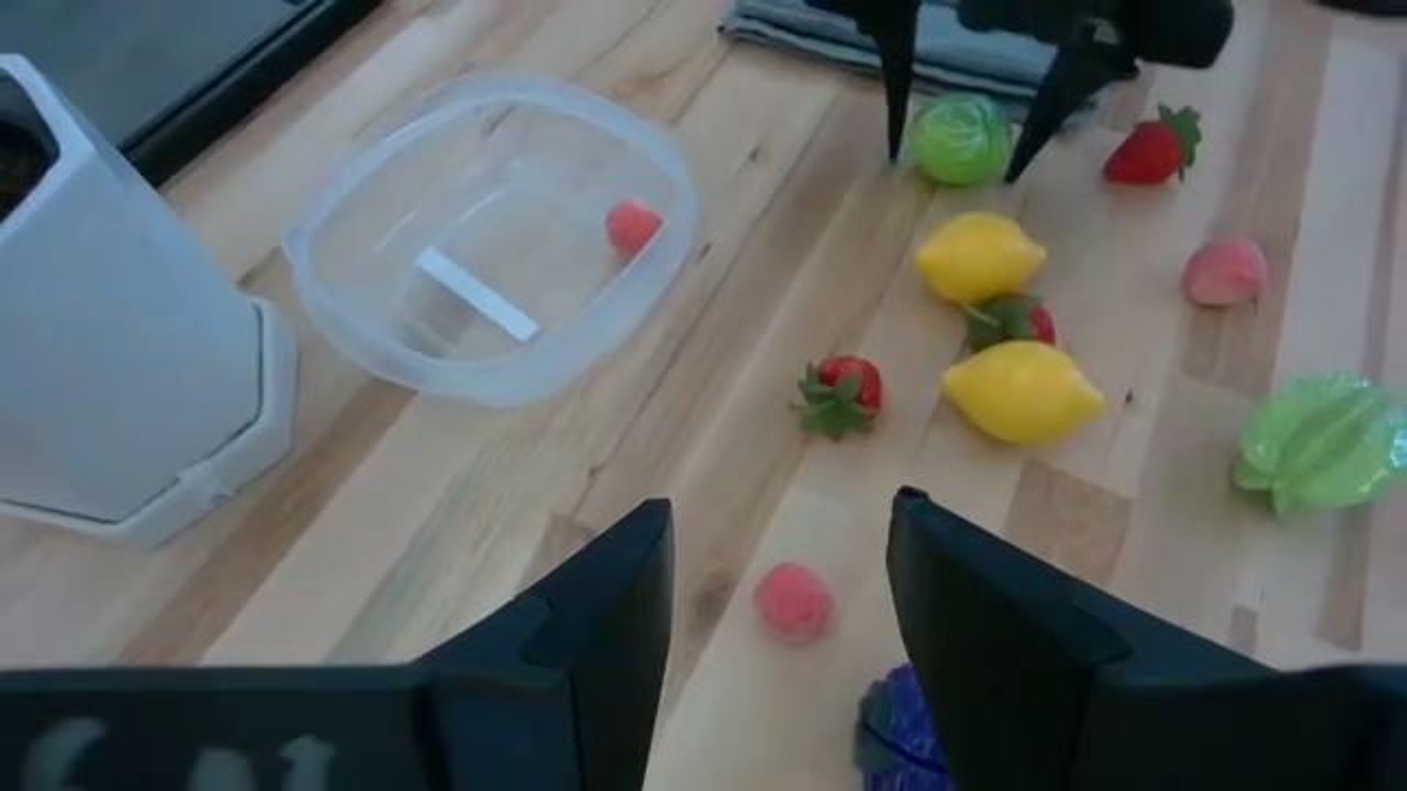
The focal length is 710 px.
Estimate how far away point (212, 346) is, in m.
0.28
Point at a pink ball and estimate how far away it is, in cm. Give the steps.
Pixel: (794, 600)
Edges: (763, 580), (823, 625)
Size in the image = √((823 - 763)² + (625 - 580)²) = 75 px
Actual size ≈ 2.8 cm
Distance = focal length × actual size / size in the image = 710 × 2.8 / 75 = 26.5 cm
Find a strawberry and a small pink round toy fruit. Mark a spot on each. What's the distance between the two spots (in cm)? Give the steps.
Strawberry: at (1155, 154), depth ≈ 36.9 cm
Small pink round toy fruit: at (1223, 275), depth ≈ 33.3 cm
Offset across the image ≈ 7.0 cm
Depth offset = 36.9 - 33.3 = 3.6 cm
Total distance = √(offset across the image² + depth offset²) = √(7.0² + 3.6²) = 7.9 cm
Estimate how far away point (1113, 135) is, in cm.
40.6
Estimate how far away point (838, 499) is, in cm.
30.5
